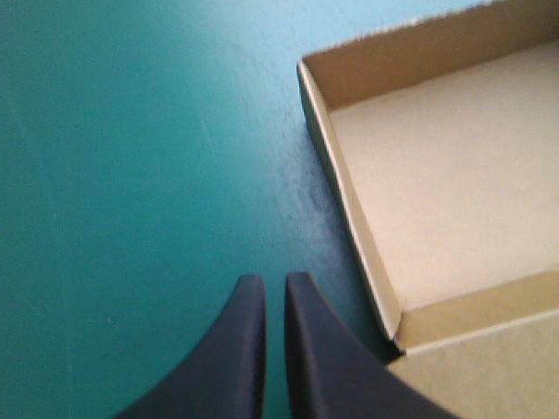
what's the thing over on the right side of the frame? It's an open cardboard box.
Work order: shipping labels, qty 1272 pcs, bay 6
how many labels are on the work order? The work order lists 1272 pcs.
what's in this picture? An empty, open cardboard box on a teal surface, with two dark gripper fingertips in front.
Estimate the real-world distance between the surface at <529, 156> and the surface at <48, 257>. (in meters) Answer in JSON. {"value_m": 0.393}
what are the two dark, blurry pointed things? gripper fingertips
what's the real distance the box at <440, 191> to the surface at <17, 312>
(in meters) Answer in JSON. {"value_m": 0.355}
